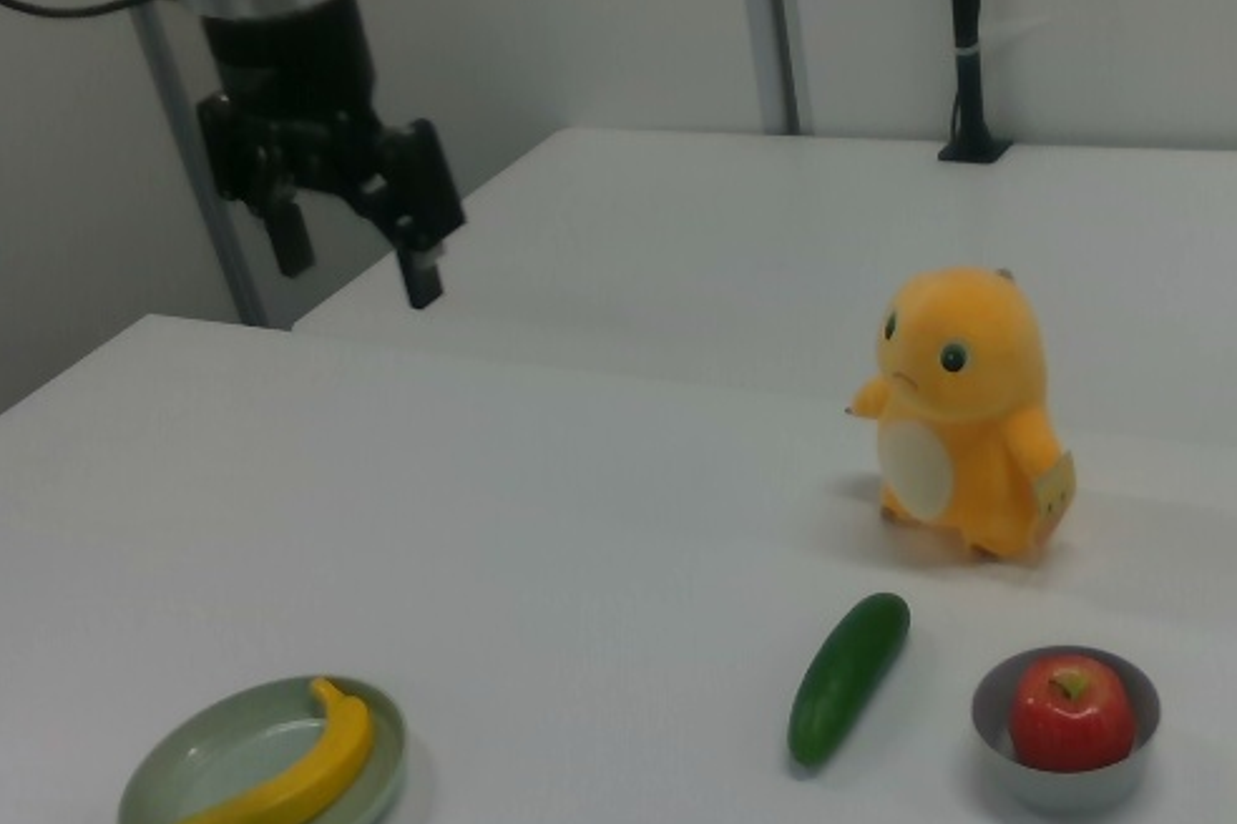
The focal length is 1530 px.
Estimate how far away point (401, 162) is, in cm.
75.6
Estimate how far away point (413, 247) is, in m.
0.798
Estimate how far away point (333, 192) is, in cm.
79.6
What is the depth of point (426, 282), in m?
0.810
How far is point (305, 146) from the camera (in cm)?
78.5
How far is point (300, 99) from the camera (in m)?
0.742
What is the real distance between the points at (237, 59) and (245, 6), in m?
0.034
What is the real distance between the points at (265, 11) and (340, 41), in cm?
4.3
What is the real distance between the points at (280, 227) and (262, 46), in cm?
14.0
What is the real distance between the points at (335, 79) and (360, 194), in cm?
6.1
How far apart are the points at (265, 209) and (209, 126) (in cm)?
5.1
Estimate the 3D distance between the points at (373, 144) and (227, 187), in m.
0.117
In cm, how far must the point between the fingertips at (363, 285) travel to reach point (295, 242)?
4.8
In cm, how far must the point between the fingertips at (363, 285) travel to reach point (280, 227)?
5.5
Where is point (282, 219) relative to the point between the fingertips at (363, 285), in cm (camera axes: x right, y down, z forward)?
-4.3, -3.6, -0.5
